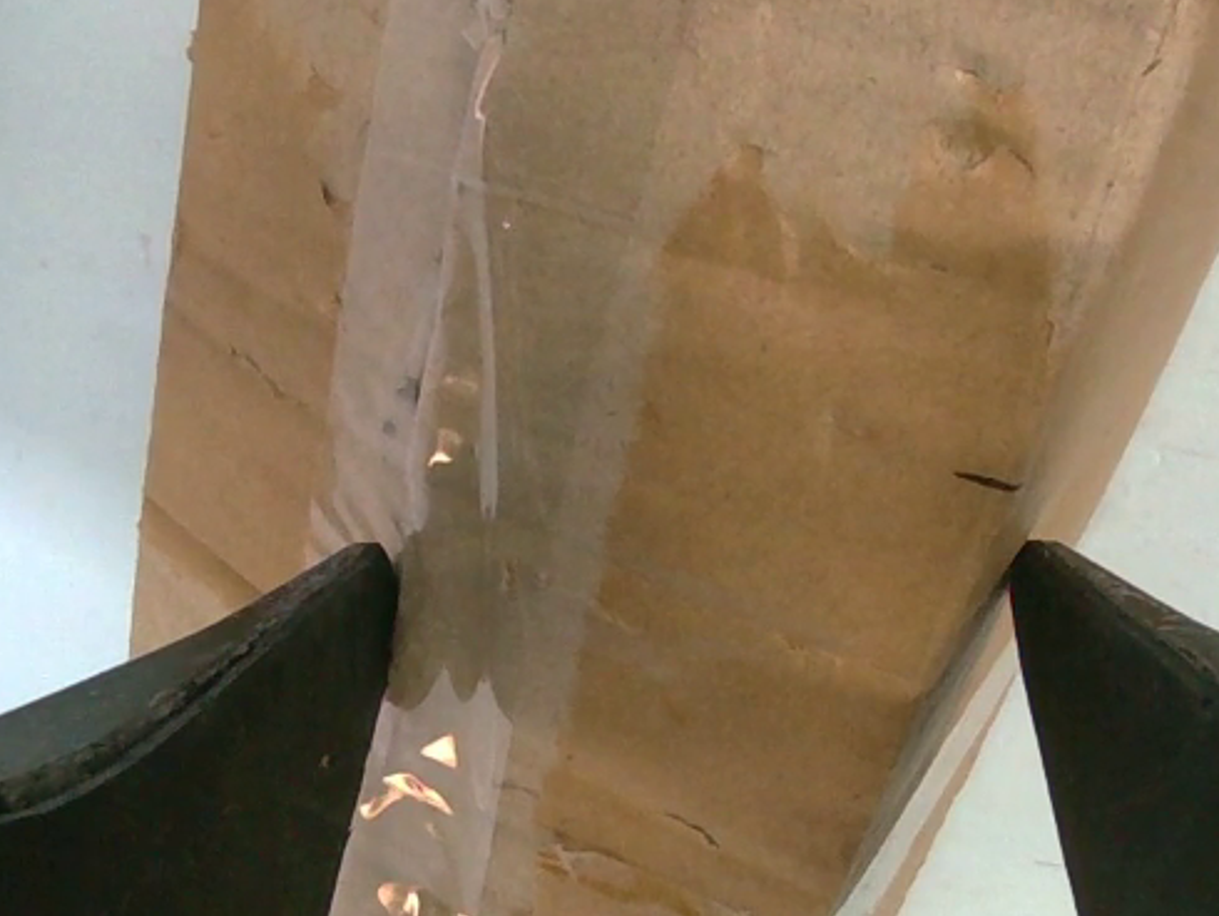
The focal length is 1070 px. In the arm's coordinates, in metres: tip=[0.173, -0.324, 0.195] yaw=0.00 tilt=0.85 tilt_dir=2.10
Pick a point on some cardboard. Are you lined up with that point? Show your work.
Cardboard: at (727, 145)
Going straight down, the gripper lands at: (706, 562)
Gap right in the image ≈ 0.017 m
Gap up in the image ≈ 0.054 m
Image right, in the arm's axes = (cos(yaw), sin(yaw)) = (cos(0.00), sin(0.00)) = (1.000, 0.000)
Image up, in the arm's axes = (-sin(yaw), cos(yaw)) = (0.000, 1.000)
Move = gap right · image right + gap up · image up = 0.017 · (1.000, 0.000) + 0.054 · (0.000, 1.000) = (0.017, 0.054) m
Goal = tip + move = (0.173, -0.324) + (0.017, 0.054) = (0.190, -0.270) m
Distance to move = √(0.017² + 0.054²) = 0.057 m
Lined up (within 0.02 m)? 0.057 ≥ 0.02, so no
